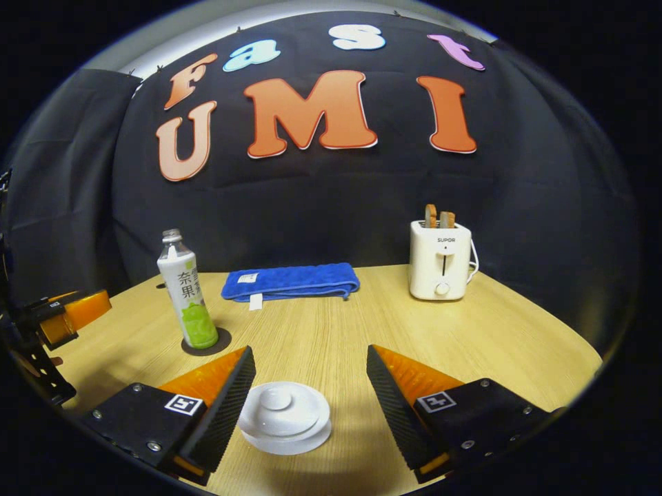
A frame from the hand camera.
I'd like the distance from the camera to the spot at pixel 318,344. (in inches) 13.4 inches
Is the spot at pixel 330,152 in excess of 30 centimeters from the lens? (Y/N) Y
